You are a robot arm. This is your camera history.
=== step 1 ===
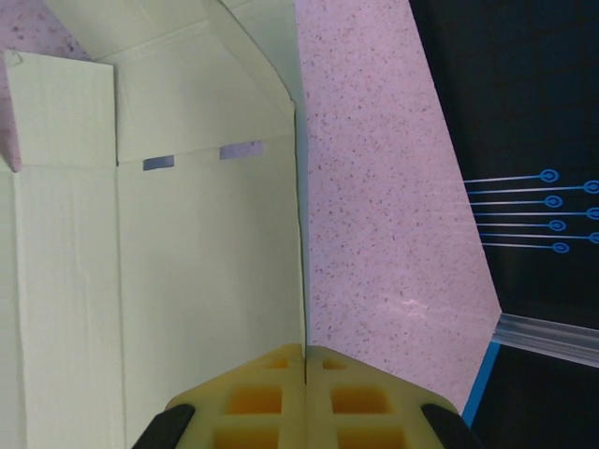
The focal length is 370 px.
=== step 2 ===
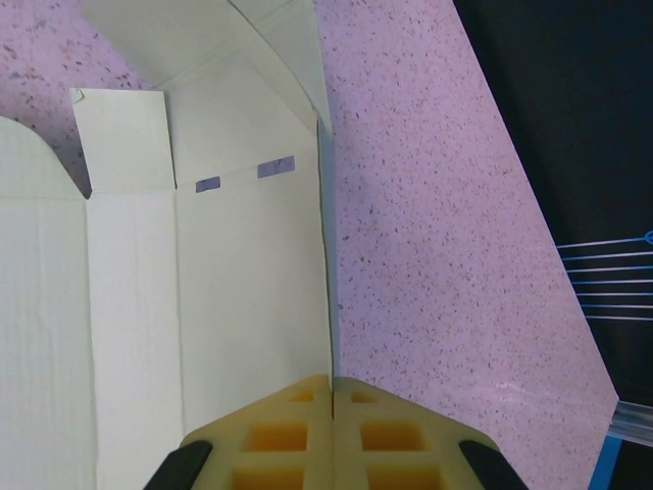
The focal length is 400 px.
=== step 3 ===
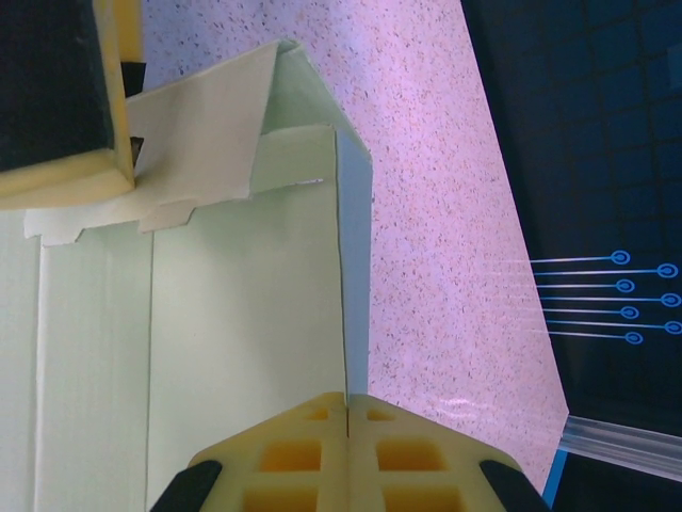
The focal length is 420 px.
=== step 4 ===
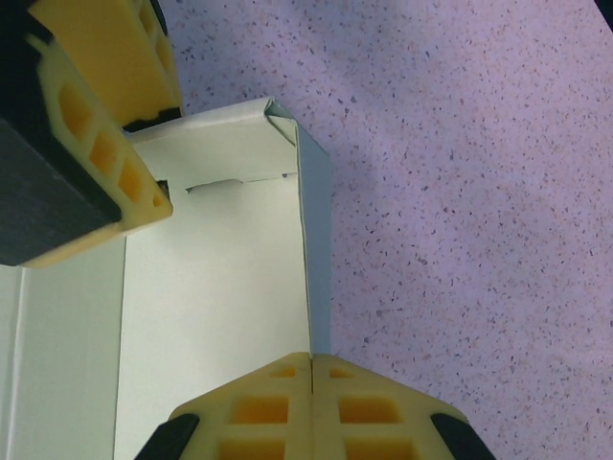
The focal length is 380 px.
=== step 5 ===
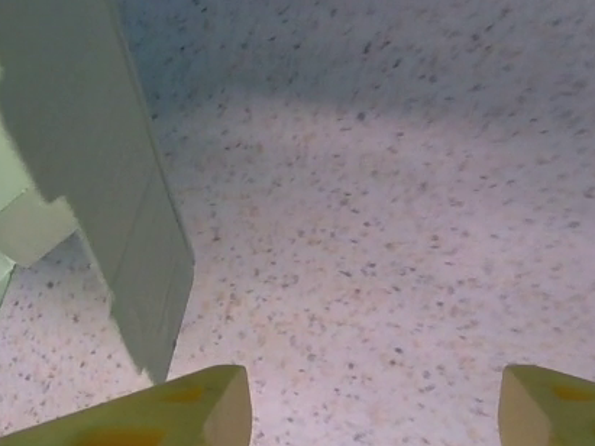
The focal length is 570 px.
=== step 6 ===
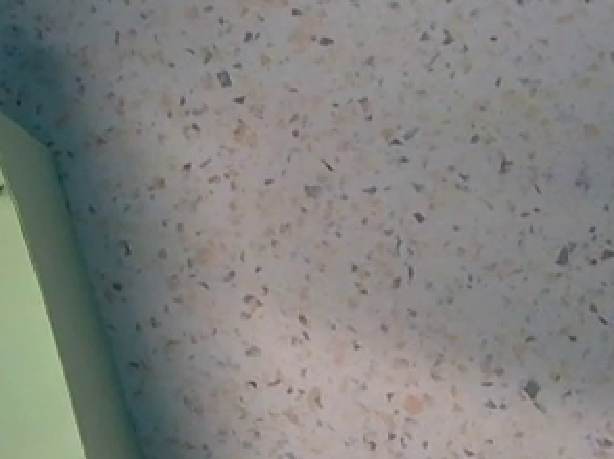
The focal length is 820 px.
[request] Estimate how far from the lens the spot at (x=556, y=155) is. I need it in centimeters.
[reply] Looks like 19.7 cm.
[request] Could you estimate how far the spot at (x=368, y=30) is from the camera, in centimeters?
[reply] Somewhere near 21.6 cm.
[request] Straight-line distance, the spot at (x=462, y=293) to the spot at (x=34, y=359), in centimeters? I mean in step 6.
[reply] 11.4 cm
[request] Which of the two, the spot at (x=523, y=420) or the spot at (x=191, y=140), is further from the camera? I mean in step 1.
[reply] It would be the spot at (x=523, y=420).
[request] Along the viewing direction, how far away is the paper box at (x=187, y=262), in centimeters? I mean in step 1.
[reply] 16.2 cm or so.
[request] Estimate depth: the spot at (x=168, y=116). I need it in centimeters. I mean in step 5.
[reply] About 28.7 cm from the camera.
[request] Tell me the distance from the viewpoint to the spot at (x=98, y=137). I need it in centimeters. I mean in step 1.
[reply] The spot at (x=98, y=137) sits about 16.7 cm away.
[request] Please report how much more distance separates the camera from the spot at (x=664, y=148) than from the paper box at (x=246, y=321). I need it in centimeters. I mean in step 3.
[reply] 23.9 cm, approximately.
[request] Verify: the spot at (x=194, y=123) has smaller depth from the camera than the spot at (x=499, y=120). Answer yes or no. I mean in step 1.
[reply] yes
